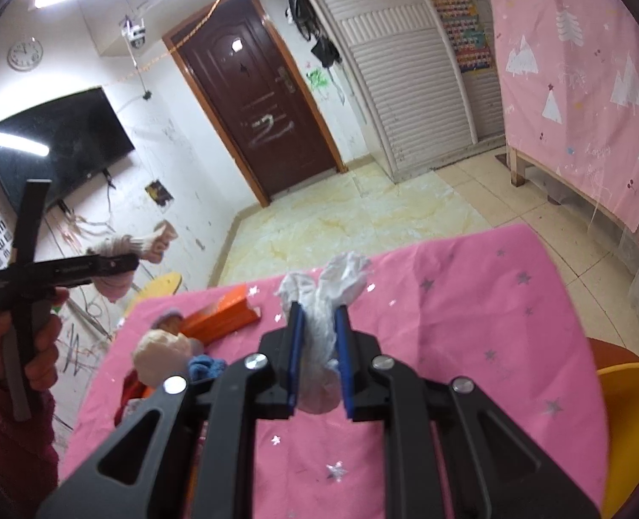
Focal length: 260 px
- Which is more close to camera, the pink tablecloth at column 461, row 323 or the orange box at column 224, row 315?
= pink tablecloth
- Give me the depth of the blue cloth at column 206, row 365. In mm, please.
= 180
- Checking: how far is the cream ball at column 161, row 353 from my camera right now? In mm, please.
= 172
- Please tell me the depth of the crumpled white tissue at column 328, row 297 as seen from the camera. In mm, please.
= 120
